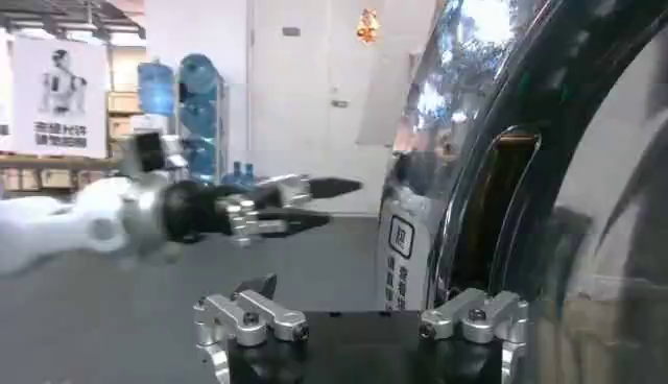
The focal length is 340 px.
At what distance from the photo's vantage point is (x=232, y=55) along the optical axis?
3.424m

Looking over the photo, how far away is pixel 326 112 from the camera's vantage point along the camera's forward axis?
3462 millimetres

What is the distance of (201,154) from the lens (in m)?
3.121

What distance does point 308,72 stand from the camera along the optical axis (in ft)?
11.278
